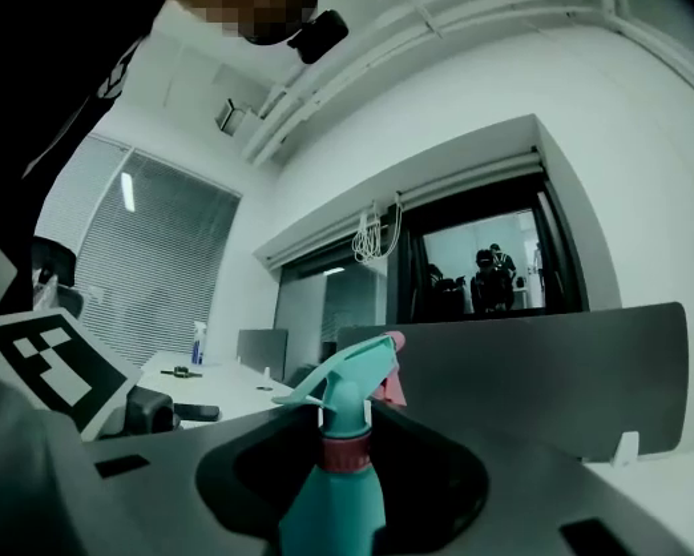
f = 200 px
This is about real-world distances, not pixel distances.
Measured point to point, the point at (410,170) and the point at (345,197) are 38.1 cm apart.
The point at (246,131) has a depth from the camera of 181.7 cm.
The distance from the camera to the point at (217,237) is 165.3 cm.
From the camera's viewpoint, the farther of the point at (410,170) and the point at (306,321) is the point at (306,321).
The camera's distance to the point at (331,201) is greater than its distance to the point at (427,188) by 22.5 cm.
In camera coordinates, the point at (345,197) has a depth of 111.9 cm.
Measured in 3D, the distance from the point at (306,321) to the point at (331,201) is 92.3 cm.
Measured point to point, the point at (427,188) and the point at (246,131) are 203.9 cm apart.
